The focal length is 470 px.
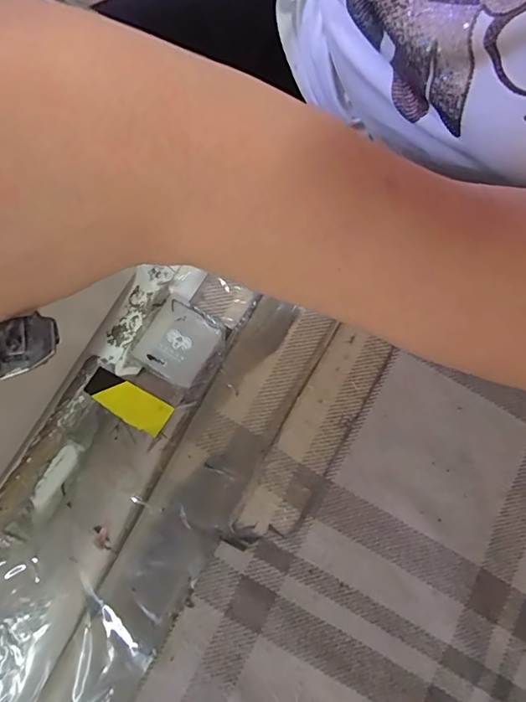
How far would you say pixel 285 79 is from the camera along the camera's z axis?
0.455 metres

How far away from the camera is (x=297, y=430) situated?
0.249 meters

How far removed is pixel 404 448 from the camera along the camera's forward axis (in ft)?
0.827

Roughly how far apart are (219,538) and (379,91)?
30.5cm

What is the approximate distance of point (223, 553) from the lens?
234 millimetres

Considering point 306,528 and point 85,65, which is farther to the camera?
point 306,528

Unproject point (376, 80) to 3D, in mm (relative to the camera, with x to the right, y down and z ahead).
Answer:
(77, -182, 318)

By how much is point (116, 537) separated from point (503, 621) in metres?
0.201

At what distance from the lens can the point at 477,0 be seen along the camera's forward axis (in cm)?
20.8

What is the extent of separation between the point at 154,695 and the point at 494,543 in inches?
7.23

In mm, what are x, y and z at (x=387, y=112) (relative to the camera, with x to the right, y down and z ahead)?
(88, -169, 334)

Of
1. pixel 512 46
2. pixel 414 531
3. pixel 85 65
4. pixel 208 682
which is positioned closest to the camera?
pixel 85 65

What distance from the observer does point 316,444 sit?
248 millimetres

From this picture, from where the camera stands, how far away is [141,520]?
23.1cm

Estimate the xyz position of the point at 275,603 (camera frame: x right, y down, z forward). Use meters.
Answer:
(0.006, 0.124, 0.232)

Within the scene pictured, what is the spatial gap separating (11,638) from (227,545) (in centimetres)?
10.6

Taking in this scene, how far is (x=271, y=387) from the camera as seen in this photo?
251mm

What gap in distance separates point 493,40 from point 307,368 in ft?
0.553

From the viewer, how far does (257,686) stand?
22.4 cm

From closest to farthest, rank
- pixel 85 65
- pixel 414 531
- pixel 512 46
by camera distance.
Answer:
1. pixel 85 65
2. pixel 512 46
3. pixel 414 531

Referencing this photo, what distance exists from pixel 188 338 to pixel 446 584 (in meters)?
0.183

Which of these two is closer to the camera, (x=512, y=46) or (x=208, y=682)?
(x=512, y=46)

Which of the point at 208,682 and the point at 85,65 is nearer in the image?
the point at 85,65
